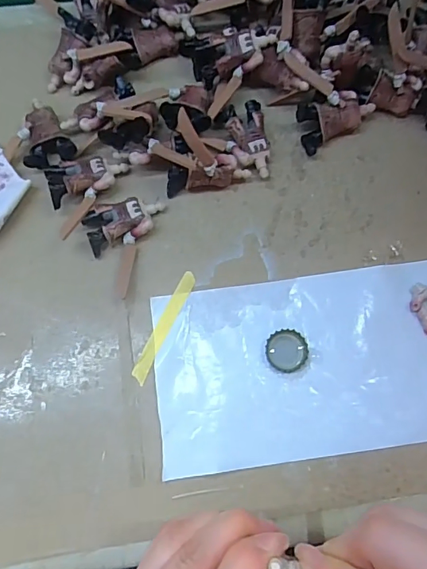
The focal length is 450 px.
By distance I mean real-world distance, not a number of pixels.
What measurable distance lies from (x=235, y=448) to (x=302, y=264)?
0.442ft

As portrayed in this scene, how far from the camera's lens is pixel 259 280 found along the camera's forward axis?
1.055 feet

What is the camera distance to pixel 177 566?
7.41 inches

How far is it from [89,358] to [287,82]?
24.9 centimetres

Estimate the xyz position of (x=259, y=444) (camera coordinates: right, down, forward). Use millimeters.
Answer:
(30, 105, 293)

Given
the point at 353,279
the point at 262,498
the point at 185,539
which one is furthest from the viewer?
the point at 353,279

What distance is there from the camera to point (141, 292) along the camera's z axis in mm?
319

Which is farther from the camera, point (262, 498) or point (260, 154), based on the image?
point (260, 154)

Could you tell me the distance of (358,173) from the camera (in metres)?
0.341

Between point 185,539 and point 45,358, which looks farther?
point 45,358

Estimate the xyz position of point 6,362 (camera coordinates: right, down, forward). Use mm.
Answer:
(-141, 53, 307)

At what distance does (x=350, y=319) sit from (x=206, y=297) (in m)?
0.102

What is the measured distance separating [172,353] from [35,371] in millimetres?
94

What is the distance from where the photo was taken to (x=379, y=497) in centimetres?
28.6

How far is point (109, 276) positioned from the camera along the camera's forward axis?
32.2 centimetres

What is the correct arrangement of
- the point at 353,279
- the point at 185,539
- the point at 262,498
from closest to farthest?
1. the point at 185,539
2. the point at 262,498
3. the point at 353,279

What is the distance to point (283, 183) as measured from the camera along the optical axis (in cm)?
34.2

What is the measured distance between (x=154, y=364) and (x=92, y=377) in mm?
43

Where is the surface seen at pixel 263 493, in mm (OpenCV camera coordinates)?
(32, 134, 287)

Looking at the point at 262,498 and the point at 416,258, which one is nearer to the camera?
the point at 262,498

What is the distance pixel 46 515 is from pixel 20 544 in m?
0.022

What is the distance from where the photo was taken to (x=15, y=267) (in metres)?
0.326

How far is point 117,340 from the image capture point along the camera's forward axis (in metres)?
0.311
